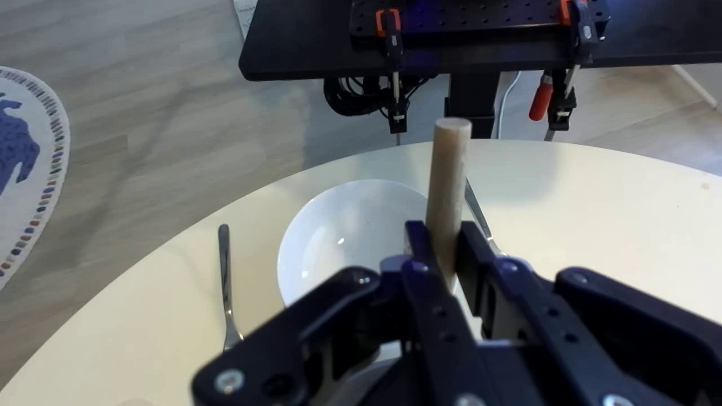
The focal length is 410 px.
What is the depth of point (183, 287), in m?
0.468
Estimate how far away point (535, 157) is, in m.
0.501
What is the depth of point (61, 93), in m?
1.803
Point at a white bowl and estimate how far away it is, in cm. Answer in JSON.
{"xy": [344, 232], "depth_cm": 45.5}
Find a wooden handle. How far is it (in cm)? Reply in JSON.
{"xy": [452, 128], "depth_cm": 14.8}
